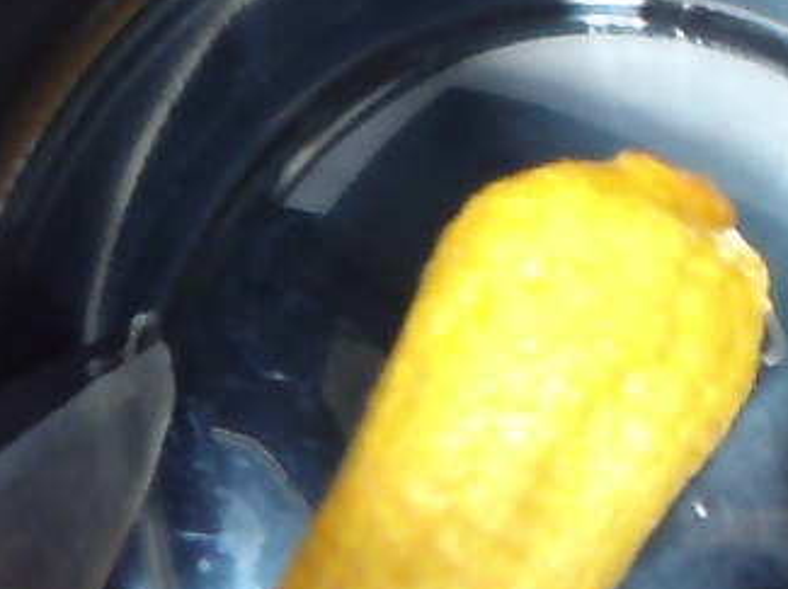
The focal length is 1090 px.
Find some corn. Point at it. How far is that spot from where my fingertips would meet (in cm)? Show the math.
Where the fingertips would meet: pixel (554, 347), depth ≈ 13.4 cm
Corn: pixel (570, 369), depth ≈ 11.1 cm
Forward = object depth − fingertip depth = 11.1 − 13.4 = -2.3 cm
Right of the fingertips ≈ 0.2 cm
Down from the fingertips ≈ -0.2 cm
Straight-line distance = √(forward² + right² + down²) = √((-2.3)² + 0.2² + (-0.2)²) = 2.3 cm
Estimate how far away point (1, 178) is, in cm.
13.9
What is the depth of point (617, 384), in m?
0.110
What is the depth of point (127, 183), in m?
0.153
